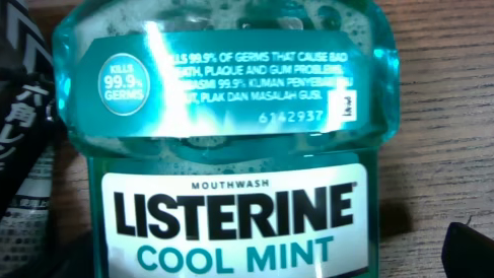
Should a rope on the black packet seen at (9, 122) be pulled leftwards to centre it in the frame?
no
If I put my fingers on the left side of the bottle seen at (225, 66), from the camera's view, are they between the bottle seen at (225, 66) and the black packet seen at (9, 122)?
yes
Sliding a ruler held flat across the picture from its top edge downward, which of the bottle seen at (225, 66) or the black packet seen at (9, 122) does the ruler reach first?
the bottle
